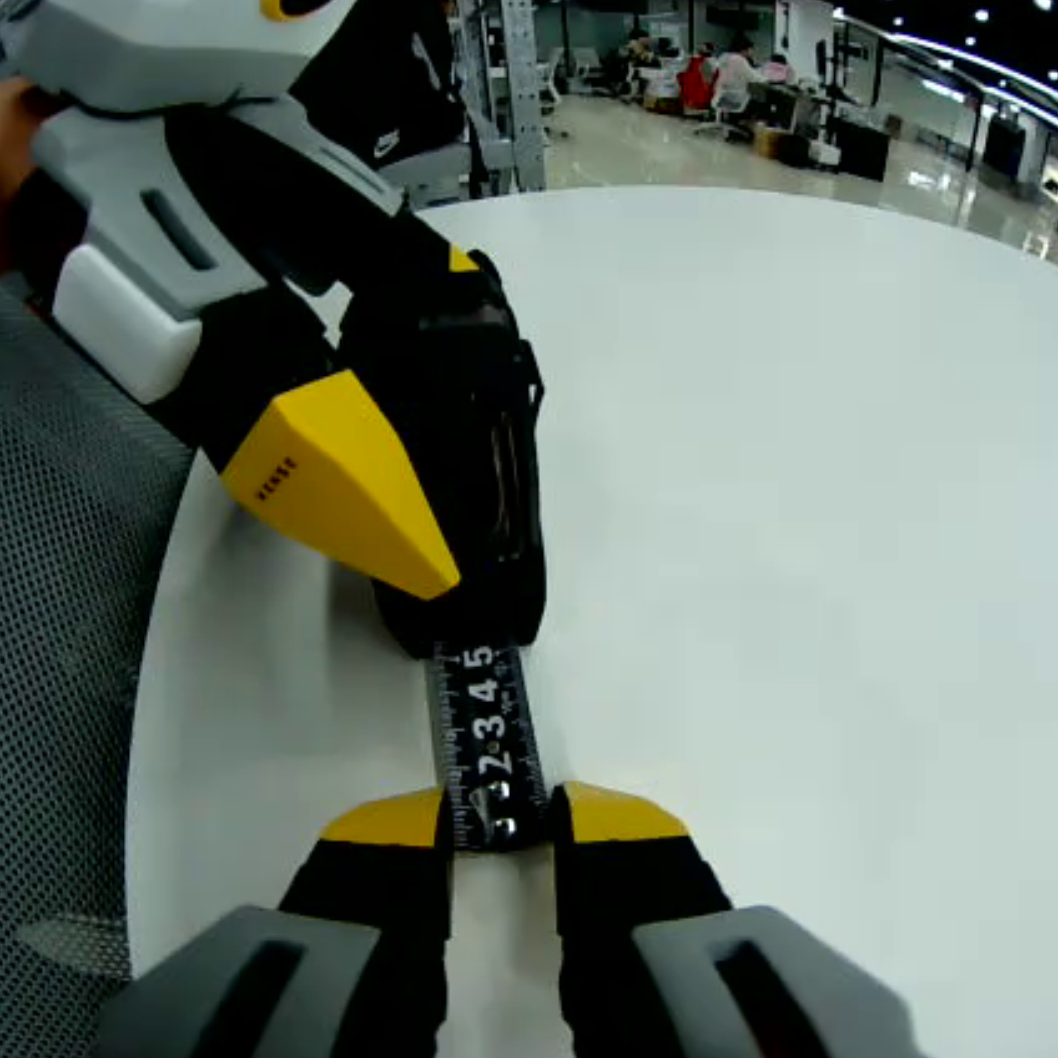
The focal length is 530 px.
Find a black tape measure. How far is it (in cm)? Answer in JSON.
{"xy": [485, 739], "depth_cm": 11.7}
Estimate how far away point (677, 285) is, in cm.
27.3
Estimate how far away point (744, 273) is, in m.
0.282
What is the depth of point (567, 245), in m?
0.314
